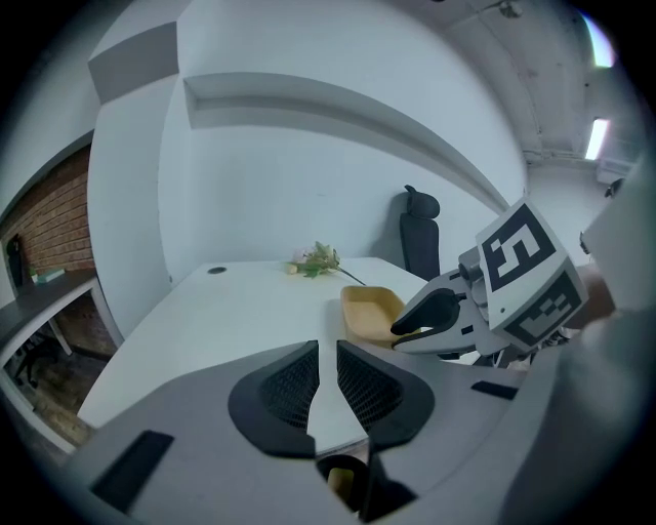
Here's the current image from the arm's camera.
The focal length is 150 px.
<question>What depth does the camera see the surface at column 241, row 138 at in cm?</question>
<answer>48.8 centimeters.</answer>
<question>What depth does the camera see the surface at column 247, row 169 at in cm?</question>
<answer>53.9 centimeters.</answer>
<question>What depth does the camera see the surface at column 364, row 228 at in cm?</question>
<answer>80.3 centimeters.</answer>
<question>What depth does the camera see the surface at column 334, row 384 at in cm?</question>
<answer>16.4 centimeters.</answer>
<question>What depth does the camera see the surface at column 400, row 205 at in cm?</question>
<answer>84.2 centimeters.</answer>
